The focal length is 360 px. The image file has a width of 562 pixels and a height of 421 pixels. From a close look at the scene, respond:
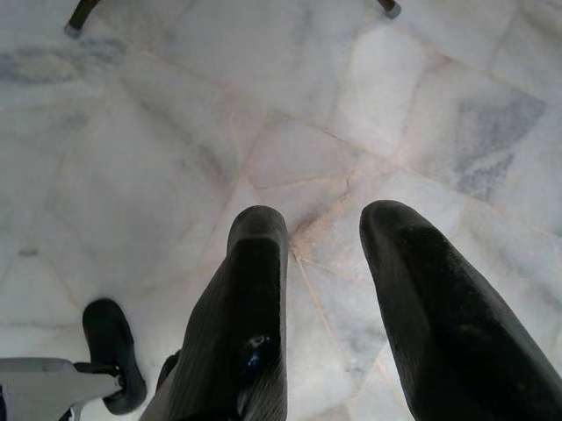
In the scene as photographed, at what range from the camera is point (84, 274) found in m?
0.641

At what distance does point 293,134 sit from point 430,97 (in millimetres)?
284

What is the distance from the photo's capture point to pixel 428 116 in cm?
69.2

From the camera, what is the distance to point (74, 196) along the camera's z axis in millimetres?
650

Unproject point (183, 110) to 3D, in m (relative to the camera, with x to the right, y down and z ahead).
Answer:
(-0.184, -0.182, 0.671)

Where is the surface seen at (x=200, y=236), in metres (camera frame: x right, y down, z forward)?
(-0.148, 0.055, 0.653)

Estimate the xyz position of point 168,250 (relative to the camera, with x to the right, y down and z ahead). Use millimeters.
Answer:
(-207, 81, 648)

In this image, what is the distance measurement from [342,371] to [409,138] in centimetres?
45.8

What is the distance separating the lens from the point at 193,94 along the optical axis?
675 mm

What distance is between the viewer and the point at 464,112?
697 mm

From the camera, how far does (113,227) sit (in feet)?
2.125

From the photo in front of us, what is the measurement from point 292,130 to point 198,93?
7.68 inches

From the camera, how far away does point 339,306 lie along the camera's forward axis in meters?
0.650

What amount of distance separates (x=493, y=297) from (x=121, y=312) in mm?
679

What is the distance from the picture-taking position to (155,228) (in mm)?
650

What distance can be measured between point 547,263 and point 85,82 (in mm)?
956

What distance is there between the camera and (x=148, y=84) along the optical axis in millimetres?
674

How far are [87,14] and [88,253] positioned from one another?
433 millimetres
